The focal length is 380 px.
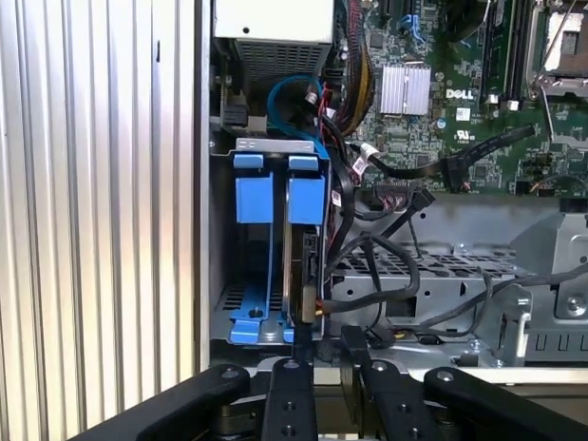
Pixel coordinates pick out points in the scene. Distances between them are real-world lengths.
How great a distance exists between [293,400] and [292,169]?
14.1 cm

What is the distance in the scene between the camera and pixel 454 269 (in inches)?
12.43

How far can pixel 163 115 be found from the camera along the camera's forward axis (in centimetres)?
35.7

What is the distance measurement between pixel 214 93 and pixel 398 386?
0.609 ft

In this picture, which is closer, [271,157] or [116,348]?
[271,157]

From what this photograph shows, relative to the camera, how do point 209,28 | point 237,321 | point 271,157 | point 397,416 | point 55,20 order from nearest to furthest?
point 397,416 < point 209,28 < point 271,157 < point 237,321 < point 55,20

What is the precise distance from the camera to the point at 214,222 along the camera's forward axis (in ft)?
0.815

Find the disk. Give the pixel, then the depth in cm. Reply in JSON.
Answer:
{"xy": [299, 267], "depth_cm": 22.7}

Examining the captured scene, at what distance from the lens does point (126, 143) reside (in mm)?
357

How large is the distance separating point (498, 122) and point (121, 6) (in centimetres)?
36.8

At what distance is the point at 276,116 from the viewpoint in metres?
0.272

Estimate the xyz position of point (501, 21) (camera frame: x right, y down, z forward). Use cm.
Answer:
(17.7, -17.0, 31.8)

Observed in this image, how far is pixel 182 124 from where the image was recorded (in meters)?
0.359

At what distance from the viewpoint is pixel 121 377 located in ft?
1.270

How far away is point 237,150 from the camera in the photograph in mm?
212

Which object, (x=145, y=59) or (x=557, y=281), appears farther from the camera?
(x=145, y=59)

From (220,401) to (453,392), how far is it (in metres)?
0.063

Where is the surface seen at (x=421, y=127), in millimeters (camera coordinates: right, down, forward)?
(118, -86, 348)
